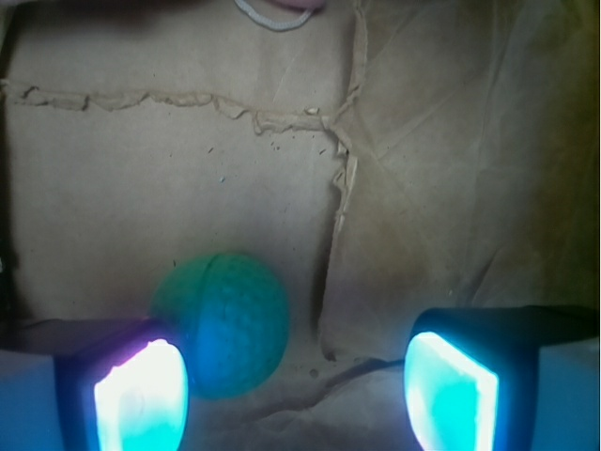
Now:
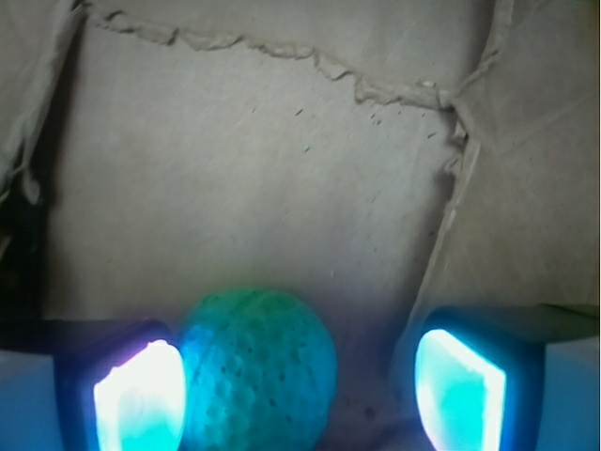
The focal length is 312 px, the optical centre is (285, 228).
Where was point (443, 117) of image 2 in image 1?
[329, 136]
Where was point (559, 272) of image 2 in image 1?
[439, 239]
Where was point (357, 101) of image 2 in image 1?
[256, 134]
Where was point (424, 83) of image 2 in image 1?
[310, 110]
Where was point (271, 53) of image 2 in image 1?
[176, 103]
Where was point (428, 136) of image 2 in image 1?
[320, 153]
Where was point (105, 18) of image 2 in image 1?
[21, 96]
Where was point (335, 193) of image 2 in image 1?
[253, 211]
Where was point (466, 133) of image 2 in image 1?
[346, 150]
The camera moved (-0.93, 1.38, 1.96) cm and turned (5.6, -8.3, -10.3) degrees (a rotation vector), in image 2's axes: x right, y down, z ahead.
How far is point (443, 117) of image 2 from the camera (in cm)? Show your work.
Match in image 1: (329, 136)
Lens distortion: small
Without the rotation = (329, 136) rotated by (-5.6, 8.3, 10.3) degrees = (388, 179)
Shift in y = 179 − 117 = 62 px
Pixels from centre = 179 − 228 = -49 px
Depth = (focal length × move down − pixels from centre × move ahead) / shift = (312 × 1.38 − (-49) × 1.96) / 62 = (430.56 − (-96.04)) / 62 = 526.6 / 62 = 8.5 cm
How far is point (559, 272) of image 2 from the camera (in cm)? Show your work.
Match in image 1: (439, 239)
Lens distortion: too large to triangulate
Estimated depth ≈ 8.3 cm
